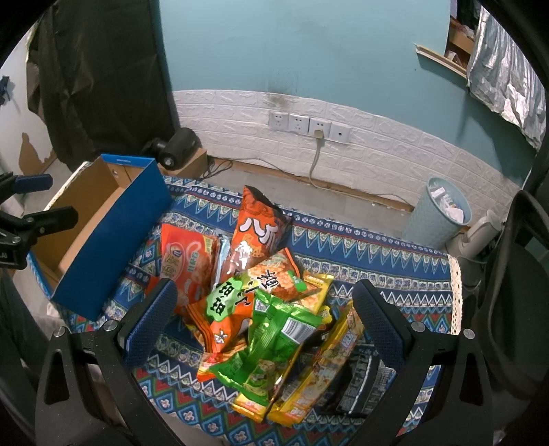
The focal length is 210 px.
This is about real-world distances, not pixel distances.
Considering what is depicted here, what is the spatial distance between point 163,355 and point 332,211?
83.0 centimetres

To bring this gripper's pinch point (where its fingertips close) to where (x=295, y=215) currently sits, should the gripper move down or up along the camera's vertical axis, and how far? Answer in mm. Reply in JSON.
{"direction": "up", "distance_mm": 48}

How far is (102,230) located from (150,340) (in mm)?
279

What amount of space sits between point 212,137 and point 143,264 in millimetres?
841

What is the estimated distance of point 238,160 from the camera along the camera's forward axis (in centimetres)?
105.3

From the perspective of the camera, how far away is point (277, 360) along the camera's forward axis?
18.3 centimetres

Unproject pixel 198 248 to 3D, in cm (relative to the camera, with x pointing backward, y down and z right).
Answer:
(-32.8, 4.3, -10.8)

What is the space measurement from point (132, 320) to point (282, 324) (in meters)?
0.16

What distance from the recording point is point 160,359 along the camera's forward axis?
0.761 ft

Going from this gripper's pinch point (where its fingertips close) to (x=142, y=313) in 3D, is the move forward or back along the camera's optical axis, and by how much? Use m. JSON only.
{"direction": "back", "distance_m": 0.058}

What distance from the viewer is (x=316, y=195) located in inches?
37.42

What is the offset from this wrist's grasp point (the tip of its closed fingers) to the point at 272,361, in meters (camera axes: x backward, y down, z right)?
(-0.052, 0.104, 0.006)

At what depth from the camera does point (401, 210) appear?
888 millimetres

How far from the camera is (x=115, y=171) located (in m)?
0.42

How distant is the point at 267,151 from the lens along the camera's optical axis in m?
0.95

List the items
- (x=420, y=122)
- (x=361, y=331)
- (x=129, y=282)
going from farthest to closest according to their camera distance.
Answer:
(x=420, y=122) > (x=129, y=282) > (x=361, y=331)

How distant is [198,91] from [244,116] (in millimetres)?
253

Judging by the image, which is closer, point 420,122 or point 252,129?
point 420,122

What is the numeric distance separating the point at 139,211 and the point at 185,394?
310 mm

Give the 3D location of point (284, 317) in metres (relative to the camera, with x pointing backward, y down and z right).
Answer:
(-0.203, 0.099, 0.020)

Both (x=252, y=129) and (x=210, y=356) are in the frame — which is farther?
(x=252, y=129)

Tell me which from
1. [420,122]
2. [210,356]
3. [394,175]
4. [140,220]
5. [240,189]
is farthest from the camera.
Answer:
[240,189]

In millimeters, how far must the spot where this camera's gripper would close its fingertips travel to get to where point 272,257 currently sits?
152

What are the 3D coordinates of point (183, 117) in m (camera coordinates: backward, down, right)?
(-0.940, -0.539, -0.426)

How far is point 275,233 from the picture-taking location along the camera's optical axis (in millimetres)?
314

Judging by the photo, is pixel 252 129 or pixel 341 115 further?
pixel 252 129

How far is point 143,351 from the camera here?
65 mm
